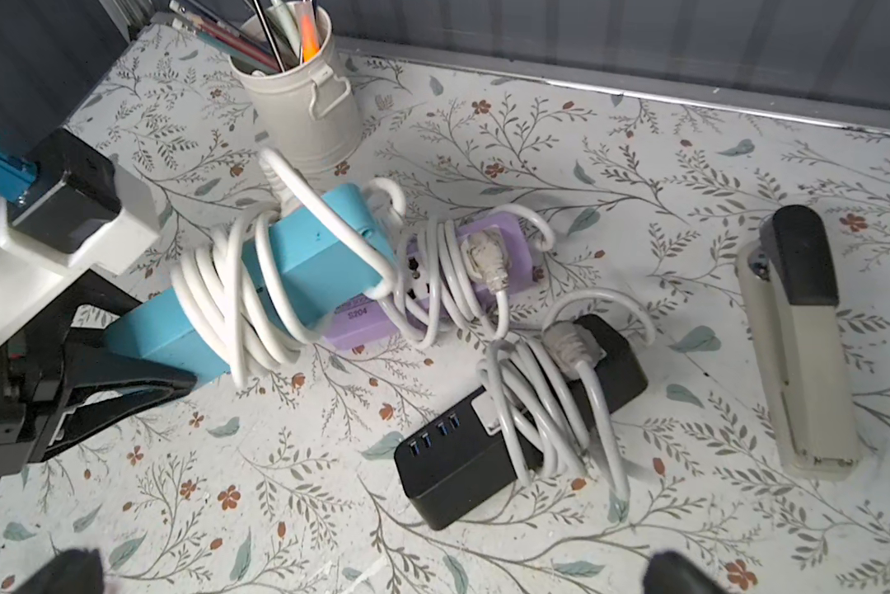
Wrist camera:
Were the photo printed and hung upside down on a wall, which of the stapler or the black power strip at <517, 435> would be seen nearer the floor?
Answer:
the stapler
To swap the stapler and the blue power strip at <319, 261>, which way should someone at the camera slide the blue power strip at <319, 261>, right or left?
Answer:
right
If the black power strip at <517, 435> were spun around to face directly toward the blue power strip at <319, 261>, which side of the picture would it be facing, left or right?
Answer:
left
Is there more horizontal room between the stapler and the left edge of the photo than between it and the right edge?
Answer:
yes
